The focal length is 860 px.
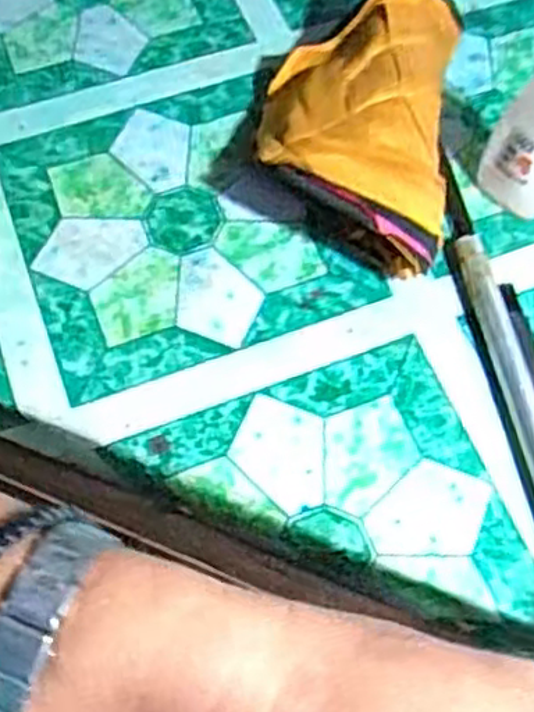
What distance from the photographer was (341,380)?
0.391m

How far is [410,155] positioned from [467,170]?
0.200 feet

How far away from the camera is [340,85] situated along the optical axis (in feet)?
1.415

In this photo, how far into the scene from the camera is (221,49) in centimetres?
49.3

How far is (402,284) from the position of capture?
1.385ft

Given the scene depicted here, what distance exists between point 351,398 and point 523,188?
0.139 meters

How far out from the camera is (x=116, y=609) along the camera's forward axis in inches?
6.74

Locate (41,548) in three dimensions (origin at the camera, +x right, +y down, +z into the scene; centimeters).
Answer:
(-4.9, 4.2, 18.0)

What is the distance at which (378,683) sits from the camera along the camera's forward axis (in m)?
0.162

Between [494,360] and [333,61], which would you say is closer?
[494,360]

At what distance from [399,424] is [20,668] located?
243 mm

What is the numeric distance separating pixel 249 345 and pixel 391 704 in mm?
251

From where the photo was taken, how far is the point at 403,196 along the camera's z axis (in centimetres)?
40.3

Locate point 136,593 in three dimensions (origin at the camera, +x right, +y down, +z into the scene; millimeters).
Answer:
(-27, 50, 174)

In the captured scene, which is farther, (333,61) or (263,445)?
(333,61)

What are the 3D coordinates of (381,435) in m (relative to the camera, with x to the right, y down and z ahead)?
(0.049, 0.036, 0.378)

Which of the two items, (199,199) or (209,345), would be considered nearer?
(209,345)

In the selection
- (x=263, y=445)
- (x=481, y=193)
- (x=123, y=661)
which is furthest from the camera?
(x=481, y=193)

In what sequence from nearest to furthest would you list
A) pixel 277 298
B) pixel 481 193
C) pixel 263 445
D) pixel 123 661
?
pixel 123 661
pixel 263 445
pixel 277 298
pixel 481 193

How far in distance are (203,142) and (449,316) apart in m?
0.154

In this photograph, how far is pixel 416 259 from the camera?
40.2 cm

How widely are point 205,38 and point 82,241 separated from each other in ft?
0.500

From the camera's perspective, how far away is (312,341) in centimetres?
40.0
